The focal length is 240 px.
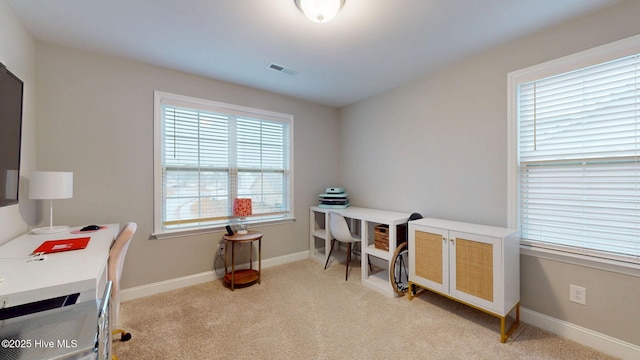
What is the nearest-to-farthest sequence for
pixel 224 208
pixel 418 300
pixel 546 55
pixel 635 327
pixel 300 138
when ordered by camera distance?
1. pixel 635 327
2. pixel 546 55
3. pixel 418 300
4. pixel 224 208
5. pixel 300 138

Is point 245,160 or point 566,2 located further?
point 245,160

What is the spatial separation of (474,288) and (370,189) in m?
1.79

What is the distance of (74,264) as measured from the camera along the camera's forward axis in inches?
48.2

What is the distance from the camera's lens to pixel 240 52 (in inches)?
90.4

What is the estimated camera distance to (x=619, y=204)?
168 cm

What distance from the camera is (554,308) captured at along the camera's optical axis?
1929 millimetres

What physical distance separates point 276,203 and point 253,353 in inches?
79.0

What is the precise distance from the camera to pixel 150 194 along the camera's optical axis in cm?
258

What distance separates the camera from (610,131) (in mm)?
1700

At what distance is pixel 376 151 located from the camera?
134 inches

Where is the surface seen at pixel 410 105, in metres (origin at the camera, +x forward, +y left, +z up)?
(2.96, -1.11, 0.91)

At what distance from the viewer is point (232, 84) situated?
3053 millimetres

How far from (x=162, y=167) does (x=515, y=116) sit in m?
3.49

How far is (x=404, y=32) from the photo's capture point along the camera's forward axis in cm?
198

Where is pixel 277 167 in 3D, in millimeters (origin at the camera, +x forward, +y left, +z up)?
(3506, 617, 181)

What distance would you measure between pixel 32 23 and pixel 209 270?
269 cm

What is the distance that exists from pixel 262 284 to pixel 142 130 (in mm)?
2123

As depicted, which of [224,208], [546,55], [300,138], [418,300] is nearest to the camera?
[546,55]

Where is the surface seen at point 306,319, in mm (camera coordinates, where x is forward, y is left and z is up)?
(2129, 119, -1229)

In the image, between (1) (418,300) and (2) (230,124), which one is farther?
(2) (230,124)

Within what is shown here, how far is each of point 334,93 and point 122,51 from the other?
7.67 ft

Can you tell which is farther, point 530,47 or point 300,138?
point 300,138
